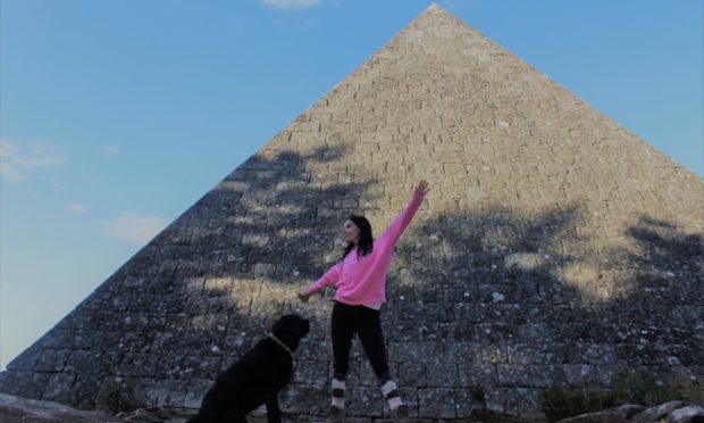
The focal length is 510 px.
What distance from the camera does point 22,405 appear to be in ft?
12.0

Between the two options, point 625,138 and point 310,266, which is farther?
point 625,138

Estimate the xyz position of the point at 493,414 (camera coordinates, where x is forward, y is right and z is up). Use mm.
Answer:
(4852, 1341, -1922)

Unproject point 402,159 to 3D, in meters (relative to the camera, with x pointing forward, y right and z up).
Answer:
(7.35, 0.73, 0.74)

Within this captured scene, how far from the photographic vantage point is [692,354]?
5.34 metres

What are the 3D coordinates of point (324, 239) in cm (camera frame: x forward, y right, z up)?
(637, -35, -35)

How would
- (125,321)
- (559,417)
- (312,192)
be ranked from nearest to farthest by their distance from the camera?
(559,417)
(125,321)
(312,192)

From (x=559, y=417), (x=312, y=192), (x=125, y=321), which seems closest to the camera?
(x=559, y=417)

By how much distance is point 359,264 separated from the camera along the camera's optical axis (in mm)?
3998

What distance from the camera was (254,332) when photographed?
18.1 ft

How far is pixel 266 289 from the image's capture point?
5875 millimetres

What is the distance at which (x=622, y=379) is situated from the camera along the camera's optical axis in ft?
16.4

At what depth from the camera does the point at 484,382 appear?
509 centimetres

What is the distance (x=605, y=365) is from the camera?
523 cm

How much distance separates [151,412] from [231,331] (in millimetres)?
1134

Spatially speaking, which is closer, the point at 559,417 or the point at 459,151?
the point at 559,417

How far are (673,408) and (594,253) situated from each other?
2.68 meters

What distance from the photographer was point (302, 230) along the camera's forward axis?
648 centimetres

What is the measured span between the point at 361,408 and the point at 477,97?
18.2 feet

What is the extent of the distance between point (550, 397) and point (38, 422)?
431cm

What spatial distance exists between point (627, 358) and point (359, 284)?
3.25 meters

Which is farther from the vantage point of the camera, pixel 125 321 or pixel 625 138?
pixel 625 138

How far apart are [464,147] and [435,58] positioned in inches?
92.2
